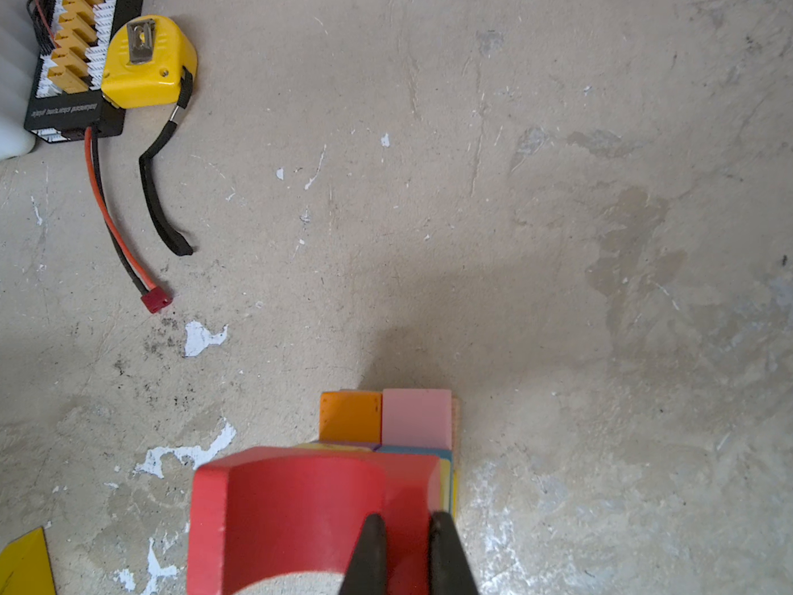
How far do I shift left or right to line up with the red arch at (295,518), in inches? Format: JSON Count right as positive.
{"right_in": -1.1}
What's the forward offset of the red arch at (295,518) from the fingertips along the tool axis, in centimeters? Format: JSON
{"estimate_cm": 1.1}
